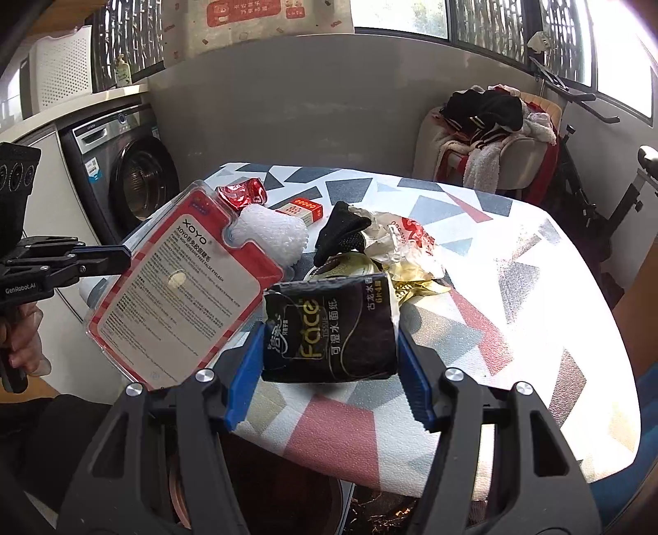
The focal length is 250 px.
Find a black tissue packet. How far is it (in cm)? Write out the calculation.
Location: (330, 329)
Opposite edges: (322, 279), (330, 382)
Size in pixels = sqrt((330 - 322)^2 + (382 - 279)^2) = 103 px
Real size: about 4.7 cm
Distance from the camera = focal length * real size / size in pixels = 250 * 4.7 / 103 = 11.4 cm
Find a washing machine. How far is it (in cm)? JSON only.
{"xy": [122, 170], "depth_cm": 65.1}
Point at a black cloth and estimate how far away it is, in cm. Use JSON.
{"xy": [471, 112], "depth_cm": 81.8}
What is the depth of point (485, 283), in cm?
28.7
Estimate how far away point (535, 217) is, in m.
0.42
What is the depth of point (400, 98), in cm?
102.4
